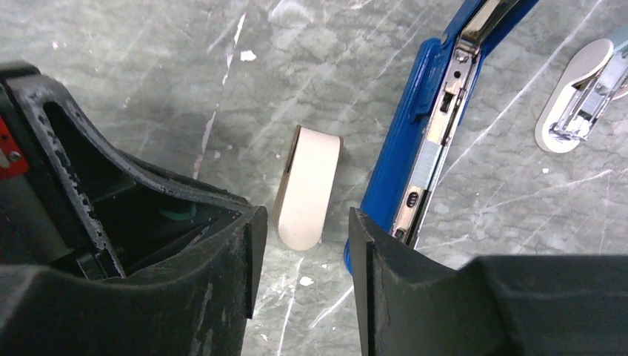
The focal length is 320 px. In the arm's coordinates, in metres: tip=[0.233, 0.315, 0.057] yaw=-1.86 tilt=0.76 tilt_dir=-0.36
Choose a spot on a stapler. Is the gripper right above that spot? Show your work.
Stapler: pixel (592, 85)
Going straight down, the gripper lands at: (307, 212)
Offset right in the image ~ 0.166 m
Offset up in the image ~ 0.066 m
Image right, in the arm's axes = (cos(yaw), sin(yaw)) = (cos(-1.86), sin(-1.86)) = (-0.285, -0.958)
Image up, in the arm's axes = (-sin(yaw), cos(yaw)) = (0.958, -0.285)
Move = offset right * image right + offset up * image up = 0.166 * (-0.285, -0.958) + 0.066 * (0.958, -0.285) = (0.016, -0.178) m
Goal = tip + move = (0.233, 0.315) + (0.016, -0.178) = (0.249, 0.137) m
Distance to move = sqrt(0.016**2 + (-0.178)**2) = 0.179 m
Lined up (within 0.02 m)? 0.179 >= 0.02, so no
